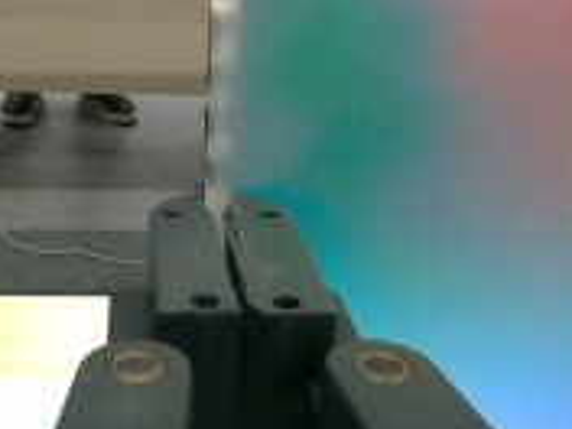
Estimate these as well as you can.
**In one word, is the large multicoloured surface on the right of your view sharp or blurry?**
Blurry

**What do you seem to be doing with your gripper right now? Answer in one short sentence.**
I seem to be holding a thin, colourful sheet or panel by its edge.

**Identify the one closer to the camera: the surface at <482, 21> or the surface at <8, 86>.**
The surface at <482, 21>.

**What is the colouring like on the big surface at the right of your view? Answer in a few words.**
Soft blend of green, blue and pink

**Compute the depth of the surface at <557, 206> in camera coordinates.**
About 13.9 centimetres.

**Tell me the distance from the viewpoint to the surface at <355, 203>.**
About 13.7 centimetres.

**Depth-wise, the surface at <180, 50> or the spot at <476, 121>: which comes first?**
The spot at <476, 121>.

